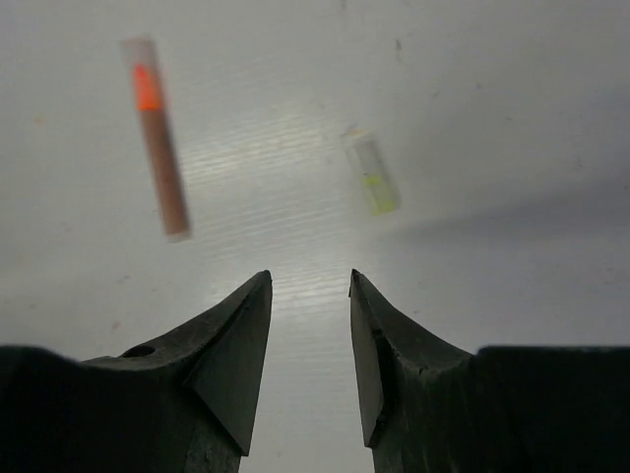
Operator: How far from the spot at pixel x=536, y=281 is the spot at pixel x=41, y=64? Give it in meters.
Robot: 0.32 m
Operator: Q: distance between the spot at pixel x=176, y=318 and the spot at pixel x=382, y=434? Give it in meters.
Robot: 0.22 m
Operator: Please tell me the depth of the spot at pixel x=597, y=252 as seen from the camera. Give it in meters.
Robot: 0.19 m
